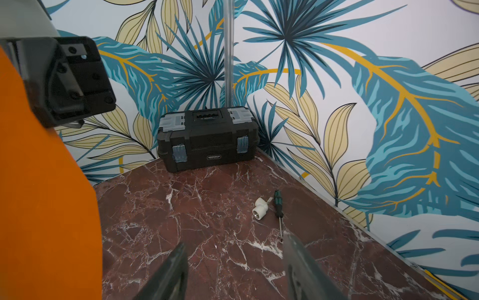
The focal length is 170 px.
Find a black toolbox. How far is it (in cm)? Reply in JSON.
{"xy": [205, 138], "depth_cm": 65.6}
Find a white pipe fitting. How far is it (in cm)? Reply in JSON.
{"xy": [260, 209], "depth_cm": 56.8}
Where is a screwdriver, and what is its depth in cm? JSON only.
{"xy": [278, 199], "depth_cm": 60.8}
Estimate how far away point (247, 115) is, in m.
0.745
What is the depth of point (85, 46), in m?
0.168
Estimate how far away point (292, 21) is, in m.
0.548
